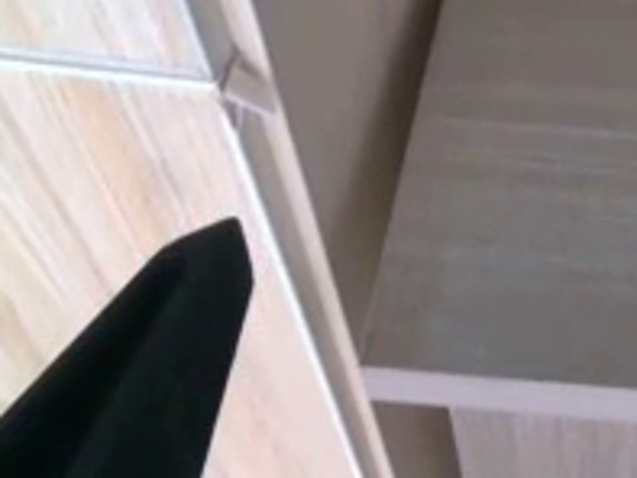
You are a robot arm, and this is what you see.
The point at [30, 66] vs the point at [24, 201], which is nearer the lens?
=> point at [30, 66]
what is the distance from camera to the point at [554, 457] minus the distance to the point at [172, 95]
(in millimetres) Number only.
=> 111
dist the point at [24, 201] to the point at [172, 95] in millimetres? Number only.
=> 109
